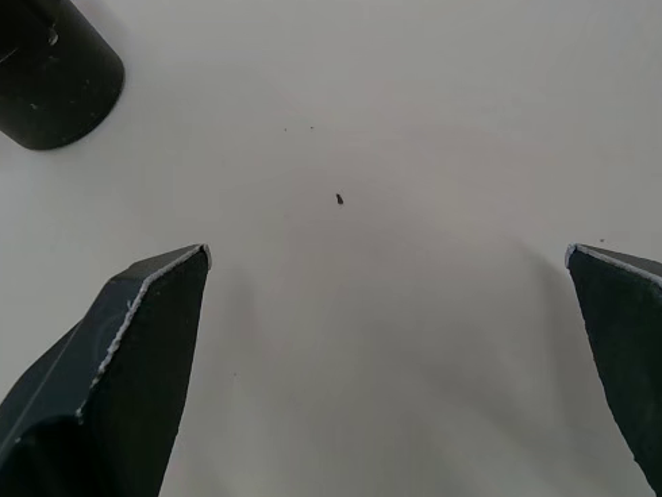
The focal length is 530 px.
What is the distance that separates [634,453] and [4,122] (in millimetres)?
185

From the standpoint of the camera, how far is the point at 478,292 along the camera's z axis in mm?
123

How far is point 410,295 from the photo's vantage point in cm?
12.7

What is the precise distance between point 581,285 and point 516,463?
0.127 ft

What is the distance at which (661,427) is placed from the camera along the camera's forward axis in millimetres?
72

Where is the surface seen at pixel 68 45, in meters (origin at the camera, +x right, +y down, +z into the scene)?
(-0.078, -0.061, 0.158)

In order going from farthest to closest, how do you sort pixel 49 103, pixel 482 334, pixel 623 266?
pixel 49 103
pixel 482 334
pixel 623 266

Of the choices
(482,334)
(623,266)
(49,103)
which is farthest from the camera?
(49,103)

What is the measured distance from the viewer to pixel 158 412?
0.075m

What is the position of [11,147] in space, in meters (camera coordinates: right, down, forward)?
(-0.116, -0.037, 0.195)

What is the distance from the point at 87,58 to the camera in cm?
16.6

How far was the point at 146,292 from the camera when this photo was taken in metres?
0.073

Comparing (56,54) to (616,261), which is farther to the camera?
(56,54)

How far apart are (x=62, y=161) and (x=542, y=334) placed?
0.536 ft

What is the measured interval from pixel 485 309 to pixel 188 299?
67 millimetres

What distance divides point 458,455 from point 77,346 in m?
0.079

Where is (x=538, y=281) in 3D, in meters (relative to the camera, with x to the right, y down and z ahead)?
(0.047, 0.007, 0.120)

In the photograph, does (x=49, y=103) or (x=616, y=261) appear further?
(x=49, y=103)

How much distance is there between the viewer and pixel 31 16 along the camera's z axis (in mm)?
137

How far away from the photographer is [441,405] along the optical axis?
116 millimetres

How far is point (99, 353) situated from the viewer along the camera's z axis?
0.209ft

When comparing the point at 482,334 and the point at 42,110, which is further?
the point at 42,110
